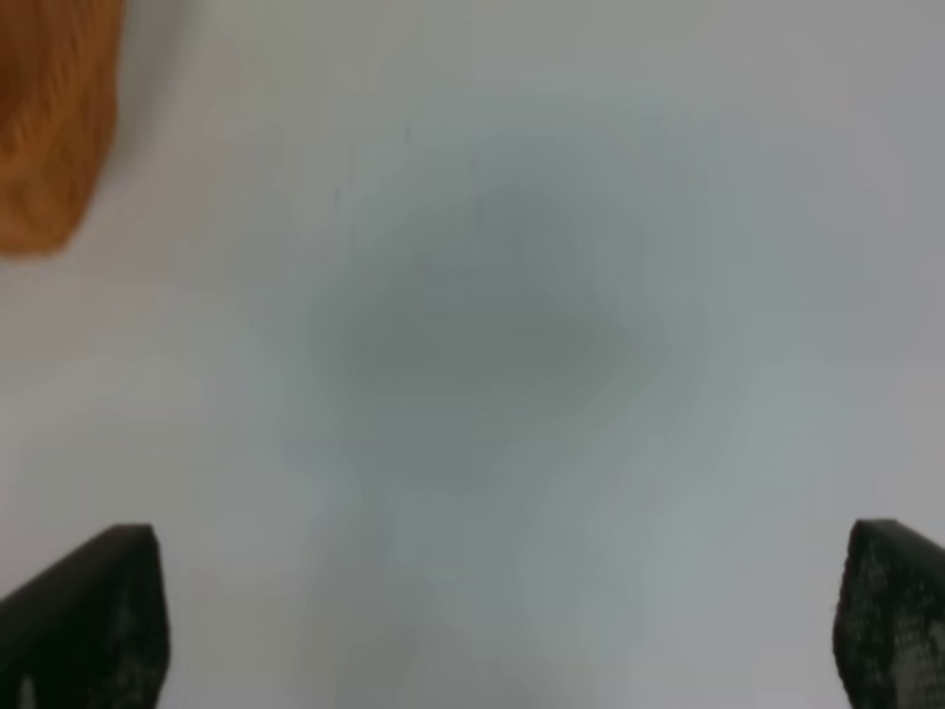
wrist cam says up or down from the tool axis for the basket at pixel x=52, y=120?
Camera frame says up.
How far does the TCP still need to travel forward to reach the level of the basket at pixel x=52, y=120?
30.3 centimeters or so.
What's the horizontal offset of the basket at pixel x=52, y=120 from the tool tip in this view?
18.5 centimeters left, roughly.
